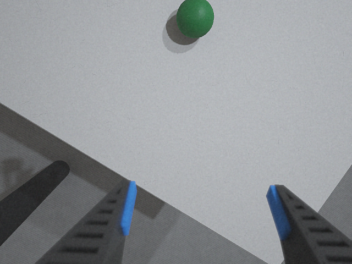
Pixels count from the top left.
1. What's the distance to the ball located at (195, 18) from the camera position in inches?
About 13.2 inches
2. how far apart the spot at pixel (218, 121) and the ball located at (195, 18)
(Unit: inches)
About 6.7 inches
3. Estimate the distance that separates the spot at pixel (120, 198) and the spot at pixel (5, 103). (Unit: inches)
About 14.5 inches
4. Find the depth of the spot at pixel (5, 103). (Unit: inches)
About 14.3 inches
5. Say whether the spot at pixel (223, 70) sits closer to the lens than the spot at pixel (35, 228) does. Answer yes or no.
Yes
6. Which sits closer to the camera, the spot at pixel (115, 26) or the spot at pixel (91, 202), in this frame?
The spot at pixel (115, 26)
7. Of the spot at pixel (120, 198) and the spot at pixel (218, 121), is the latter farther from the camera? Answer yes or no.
Yes
